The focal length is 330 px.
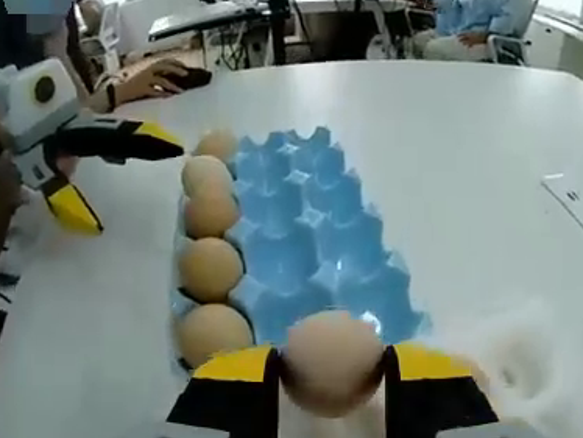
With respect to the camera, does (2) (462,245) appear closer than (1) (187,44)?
Yes

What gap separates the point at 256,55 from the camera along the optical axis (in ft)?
7.215

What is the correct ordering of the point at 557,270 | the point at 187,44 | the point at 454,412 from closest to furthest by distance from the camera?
the point at 454,412, the point at 557,270, the point at 187,44

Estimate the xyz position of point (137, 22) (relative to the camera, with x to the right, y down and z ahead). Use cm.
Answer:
(-218.9, -257.6, 351.9)

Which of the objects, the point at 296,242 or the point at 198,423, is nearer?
the point at 198,423

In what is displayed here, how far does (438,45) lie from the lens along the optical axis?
1.559 m

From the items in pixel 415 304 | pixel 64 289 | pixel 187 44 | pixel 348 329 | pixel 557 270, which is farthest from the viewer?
pixel 187 44

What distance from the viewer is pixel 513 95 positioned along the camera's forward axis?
0.485 metres

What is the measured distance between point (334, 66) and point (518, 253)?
50.9 cm

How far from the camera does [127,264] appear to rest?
0.258 m

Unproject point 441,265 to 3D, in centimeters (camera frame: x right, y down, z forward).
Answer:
(11.5, 3.8, 23.3)

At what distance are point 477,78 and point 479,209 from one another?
43.9 cm

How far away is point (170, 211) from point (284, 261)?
0.478 feet

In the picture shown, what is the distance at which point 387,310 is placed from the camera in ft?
0.615

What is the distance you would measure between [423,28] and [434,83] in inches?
76.55

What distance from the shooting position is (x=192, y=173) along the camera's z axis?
10.32 inches

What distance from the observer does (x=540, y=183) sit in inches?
11.57

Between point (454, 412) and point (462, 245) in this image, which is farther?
point (462, 245)

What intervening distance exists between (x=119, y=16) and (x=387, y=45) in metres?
3.593

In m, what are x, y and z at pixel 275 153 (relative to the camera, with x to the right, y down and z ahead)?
(-0.016, -0.062, 0.309)

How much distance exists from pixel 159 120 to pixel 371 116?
1.047 ft

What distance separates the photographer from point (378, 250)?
21.9cm

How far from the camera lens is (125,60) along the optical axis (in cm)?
376.7
